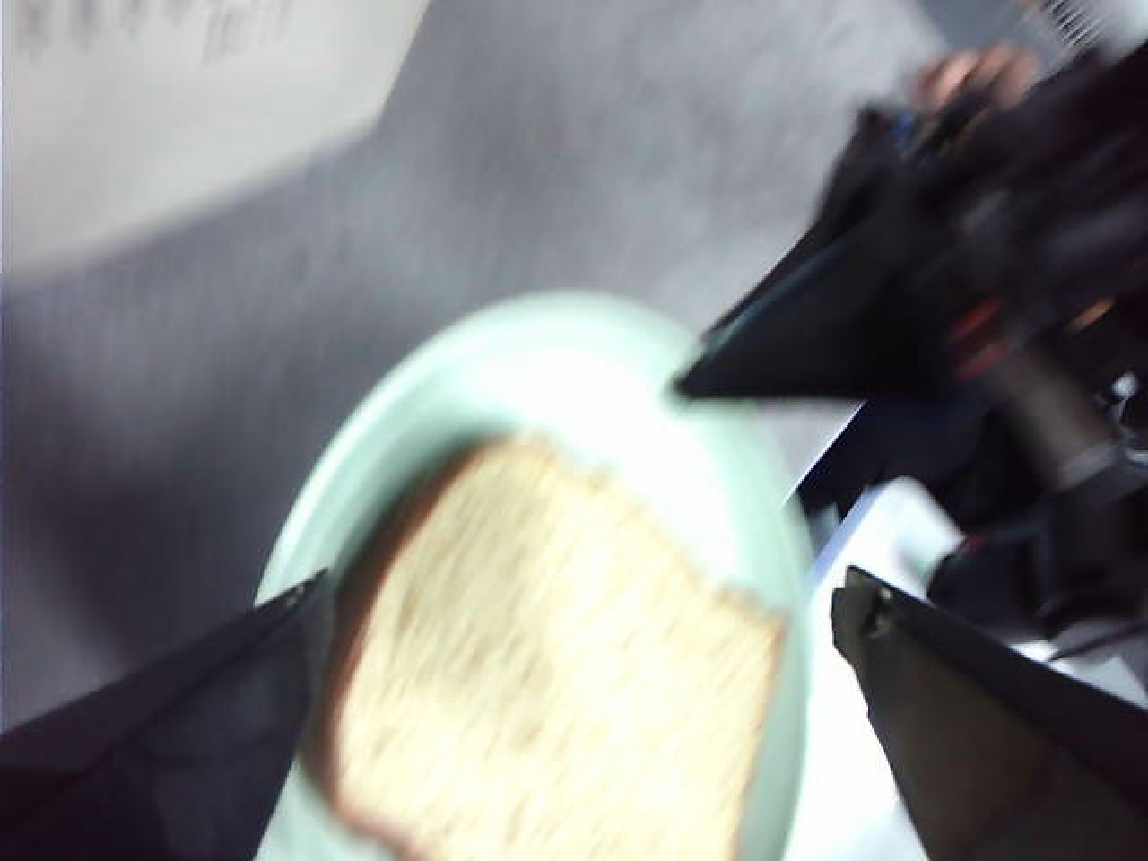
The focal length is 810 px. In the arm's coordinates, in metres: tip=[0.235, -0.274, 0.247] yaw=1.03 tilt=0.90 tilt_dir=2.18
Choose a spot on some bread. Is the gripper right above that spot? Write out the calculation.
Bread: at (555, 700)
Where the gripper would land: (494, 668)
Gap right in the image ≈ 0.013 m
Gap up in the image ≈ -0.005 m
Image right, in the arm's axes = (cos(yaw), sin(yaw)) = (cos(1.03), sin(1.03)) = (0.515, 0.857)
Image up, in the arm's axes = (-sin(yaw), cos(yaw)) = (-0.857, 0.515)
Move = gap right × image right + gap up × image up = 0.013 × (0.515, 0.857) + (-0.005) × (-0.857, 0.515) = (0.011, 0.009) m
New position = tip + move = (0.235, -0.274) + (0.011, 0.009) = (0.246, -0.265) m
Length of the move = √(0.011² + 0.009²) = 0.014 m
Lined up (within 0.02 m)? 0.014 < 0.02, so yes
